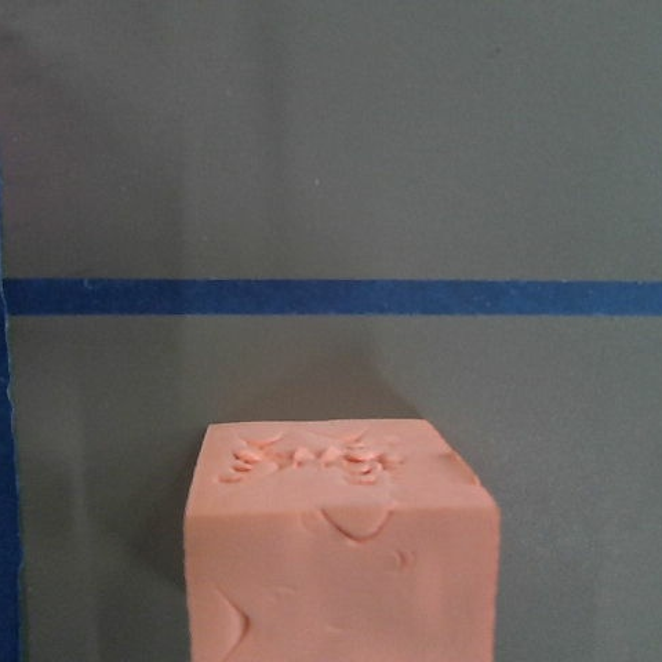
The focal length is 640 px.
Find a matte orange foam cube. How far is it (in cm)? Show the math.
Position in the image: (341, 538)
Edge pixels: (185, 540), (498, 540)
Apparent size = 498 − 185 = 313 px
True size ≈ 6.1 cm
Depth = focal length × true size ÷ apparent size = 640 × 6.1 ÷ 313 = 12.5 cm
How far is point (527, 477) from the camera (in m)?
0.19
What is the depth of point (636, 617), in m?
0.20
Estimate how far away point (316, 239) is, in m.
0.17
